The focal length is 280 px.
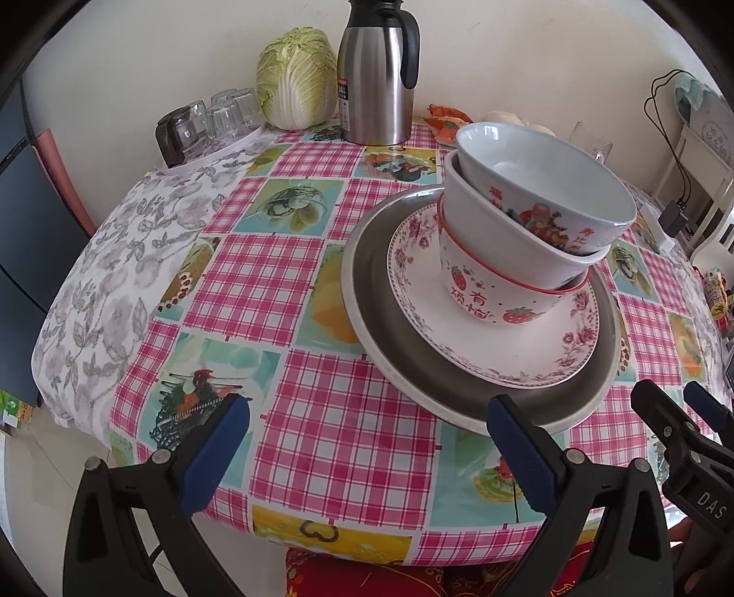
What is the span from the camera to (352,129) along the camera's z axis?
0.397 m

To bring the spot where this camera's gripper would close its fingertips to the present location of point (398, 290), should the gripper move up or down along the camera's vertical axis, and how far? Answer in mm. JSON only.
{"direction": "up", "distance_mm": 51}

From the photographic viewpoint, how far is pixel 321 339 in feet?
0.756

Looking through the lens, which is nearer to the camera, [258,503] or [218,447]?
[218,447]

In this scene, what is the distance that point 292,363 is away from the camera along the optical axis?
219 mm

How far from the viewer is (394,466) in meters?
0.172

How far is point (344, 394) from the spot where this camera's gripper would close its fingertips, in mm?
80

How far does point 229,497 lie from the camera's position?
0.158 meters

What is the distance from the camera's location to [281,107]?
38.1 cm

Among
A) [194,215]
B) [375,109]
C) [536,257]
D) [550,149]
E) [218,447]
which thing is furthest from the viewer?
[375,109]

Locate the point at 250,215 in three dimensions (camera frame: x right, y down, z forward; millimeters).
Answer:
(-146, -125, 317)

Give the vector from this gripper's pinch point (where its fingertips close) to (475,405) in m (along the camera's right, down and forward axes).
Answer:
(0.062, 0.016, 0.013)

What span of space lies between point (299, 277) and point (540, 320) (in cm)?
21.9

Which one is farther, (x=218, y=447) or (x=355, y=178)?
(x=355, y=178)

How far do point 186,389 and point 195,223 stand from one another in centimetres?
23.4

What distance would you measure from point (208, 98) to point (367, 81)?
488 millimetres

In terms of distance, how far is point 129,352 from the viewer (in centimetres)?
22.1

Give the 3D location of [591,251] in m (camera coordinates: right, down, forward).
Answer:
(0.114, -0.032, 0.106)

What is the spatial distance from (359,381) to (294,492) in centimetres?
9.7

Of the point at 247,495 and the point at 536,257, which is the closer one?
the point at 536,257

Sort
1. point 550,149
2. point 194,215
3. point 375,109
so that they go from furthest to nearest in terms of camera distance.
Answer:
point 375,109
point 194,215
point 550,149

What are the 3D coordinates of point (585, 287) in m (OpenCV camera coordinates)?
(0.191, -0.024, 0.189)

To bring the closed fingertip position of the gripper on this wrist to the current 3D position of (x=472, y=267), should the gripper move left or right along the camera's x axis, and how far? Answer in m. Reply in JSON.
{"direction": "right", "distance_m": 0.060}

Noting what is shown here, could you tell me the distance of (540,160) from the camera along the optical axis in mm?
146

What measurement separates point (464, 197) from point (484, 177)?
0.018m

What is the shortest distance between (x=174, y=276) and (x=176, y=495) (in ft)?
0.979

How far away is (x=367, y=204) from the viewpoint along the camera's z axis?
0.321m
